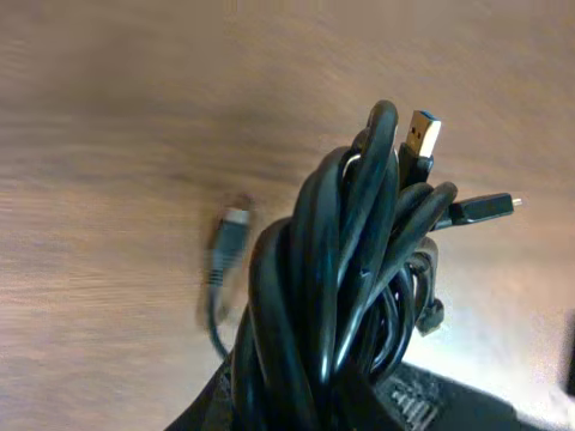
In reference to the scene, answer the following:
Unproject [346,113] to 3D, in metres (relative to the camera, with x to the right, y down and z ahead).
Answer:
(0.044, -0.076, 0.288)

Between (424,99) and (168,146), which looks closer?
(168,146)

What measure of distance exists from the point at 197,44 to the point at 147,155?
0.076 meters

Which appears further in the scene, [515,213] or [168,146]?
[515,213]

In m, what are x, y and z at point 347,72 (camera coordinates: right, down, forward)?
(0.045, -0.106, 0.286)

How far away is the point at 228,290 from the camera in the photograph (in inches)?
10.38

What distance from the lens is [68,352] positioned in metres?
0.230

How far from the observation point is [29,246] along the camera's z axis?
0.219m

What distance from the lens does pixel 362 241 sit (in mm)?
85

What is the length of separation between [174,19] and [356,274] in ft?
0.726

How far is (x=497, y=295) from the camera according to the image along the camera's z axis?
14.33 inches

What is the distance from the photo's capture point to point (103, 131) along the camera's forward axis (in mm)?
228

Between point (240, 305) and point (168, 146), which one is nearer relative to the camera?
point (168, 146)

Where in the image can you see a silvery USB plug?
[422, 129]

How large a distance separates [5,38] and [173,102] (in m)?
0.088

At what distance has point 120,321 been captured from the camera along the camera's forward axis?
0.239 meters

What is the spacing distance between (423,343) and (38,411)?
0.281 meters

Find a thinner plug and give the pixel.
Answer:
(490, 208)

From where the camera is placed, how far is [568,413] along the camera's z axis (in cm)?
42.3
